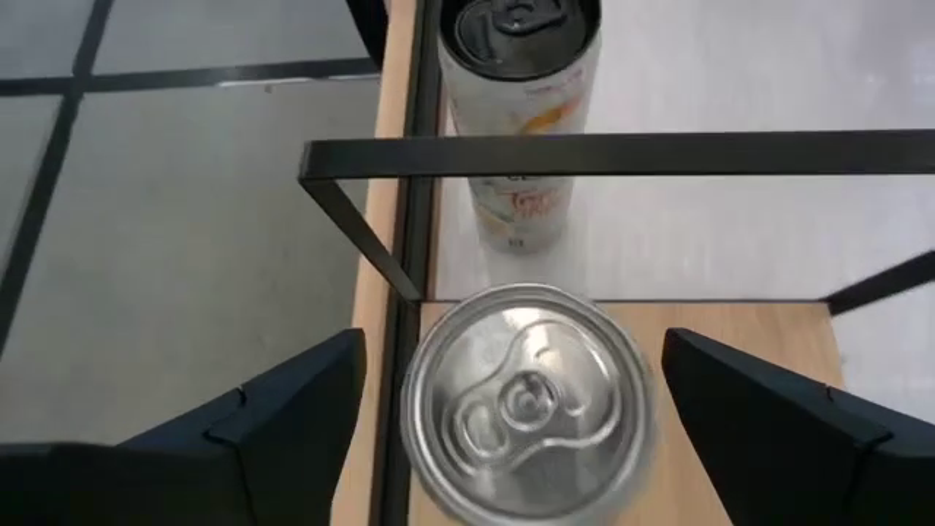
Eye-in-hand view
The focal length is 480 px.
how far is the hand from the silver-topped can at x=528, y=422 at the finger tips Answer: 0.6 in
